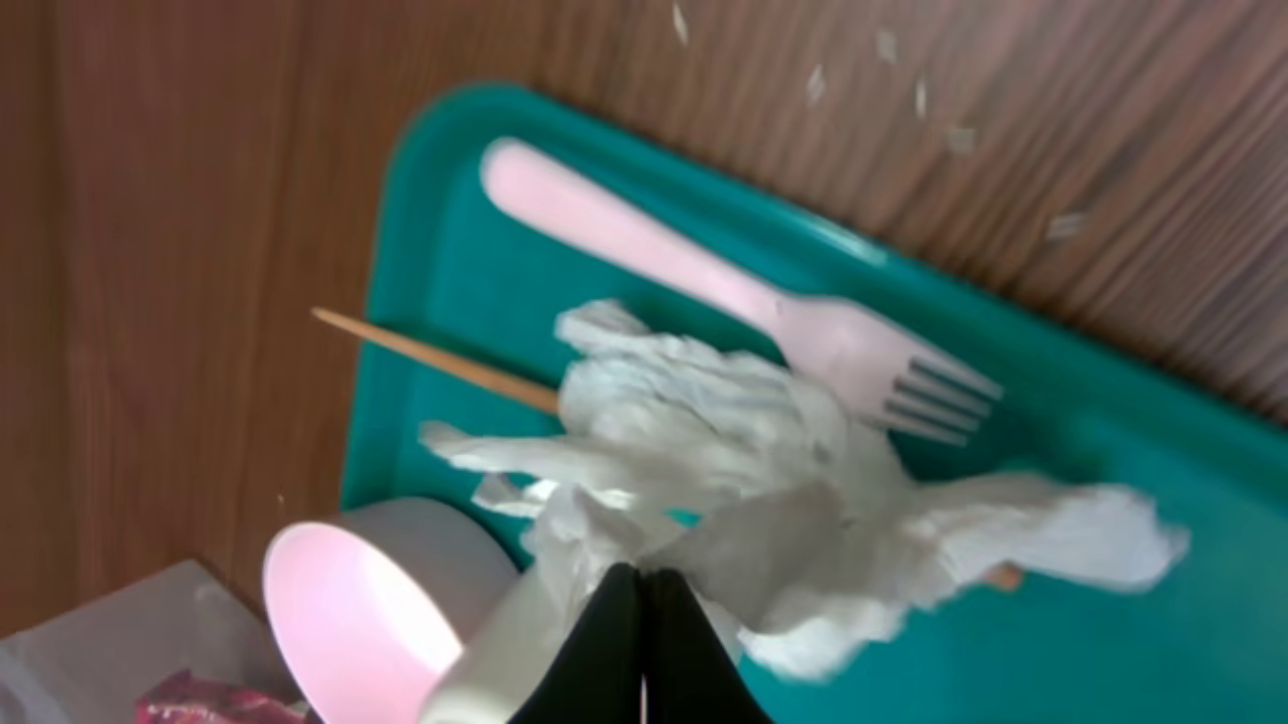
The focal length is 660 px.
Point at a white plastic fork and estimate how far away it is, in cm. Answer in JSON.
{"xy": [848, 348], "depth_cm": 16.1}
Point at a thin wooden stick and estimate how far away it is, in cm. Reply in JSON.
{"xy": [449, 363], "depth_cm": 22.0}
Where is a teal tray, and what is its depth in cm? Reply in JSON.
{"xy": [1061, 652], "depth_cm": 17.3}
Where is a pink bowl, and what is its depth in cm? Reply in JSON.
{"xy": [337, 596], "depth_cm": 27.8}
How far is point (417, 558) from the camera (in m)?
0.22
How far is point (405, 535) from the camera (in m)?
0.23
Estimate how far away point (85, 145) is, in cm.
32.0
